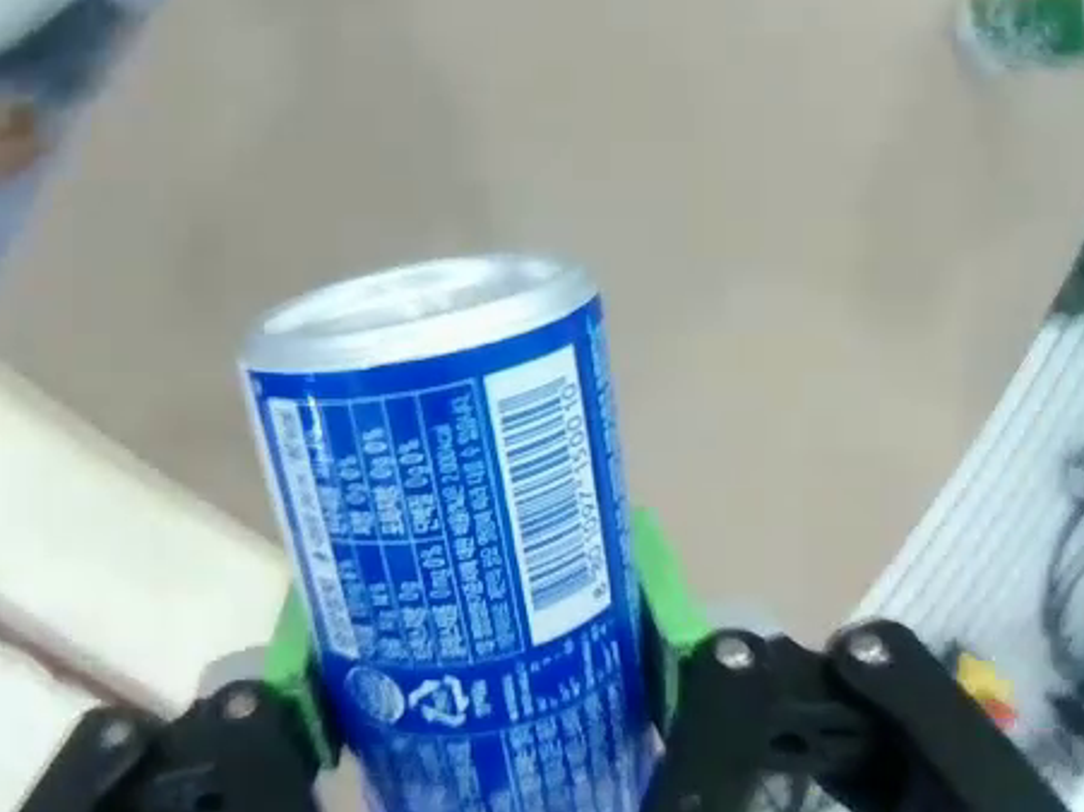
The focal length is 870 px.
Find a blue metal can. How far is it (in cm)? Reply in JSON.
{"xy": [443, 515], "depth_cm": 10.3}
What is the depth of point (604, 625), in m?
0.111
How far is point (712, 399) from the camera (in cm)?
50.6
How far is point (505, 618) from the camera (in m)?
0.105
